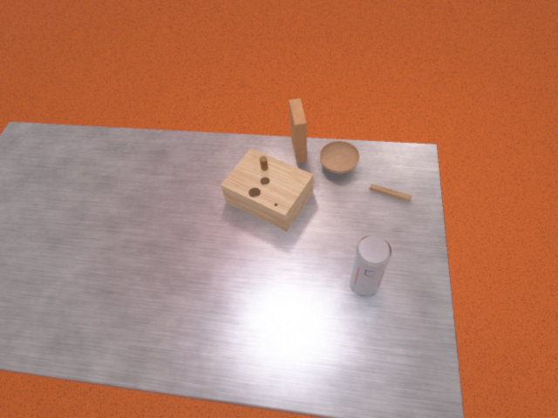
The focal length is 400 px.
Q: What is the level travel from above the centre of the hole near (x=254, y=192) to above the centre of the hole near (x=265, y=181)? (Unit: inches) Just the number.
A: 1.3
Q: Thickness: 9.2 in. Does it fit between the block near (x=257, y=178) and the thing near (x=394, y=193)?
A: Nope
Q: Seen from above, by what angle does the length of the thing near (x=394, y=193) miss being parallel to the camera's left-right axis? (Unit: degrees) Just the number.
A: 24
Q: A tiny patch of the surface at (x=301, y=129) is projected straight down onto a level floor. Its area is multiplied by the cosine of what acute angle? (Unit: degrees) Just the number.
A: 90
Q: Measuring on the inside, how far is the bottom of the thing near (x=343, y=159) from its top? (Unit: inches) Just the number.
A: 0.9
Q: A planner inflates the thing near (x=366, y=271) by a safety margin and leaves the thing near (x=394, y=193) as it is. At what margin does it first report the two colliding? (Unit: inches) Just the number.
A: 6.9
